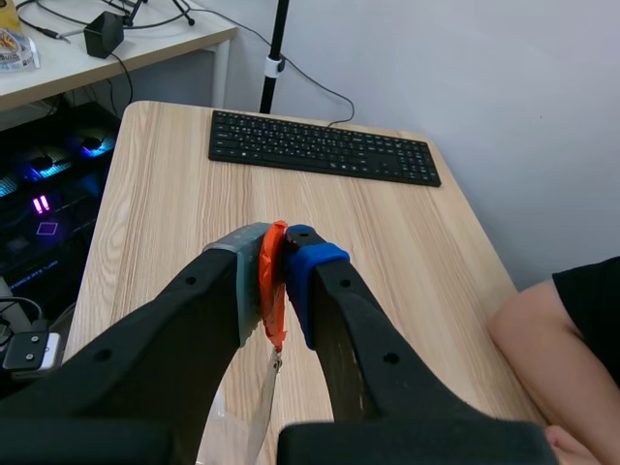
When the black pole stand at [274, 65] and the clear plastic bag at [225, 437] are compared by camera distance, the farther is the black pole stand.
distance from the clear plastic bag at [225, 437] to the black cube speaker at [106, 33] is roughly 0.69 m
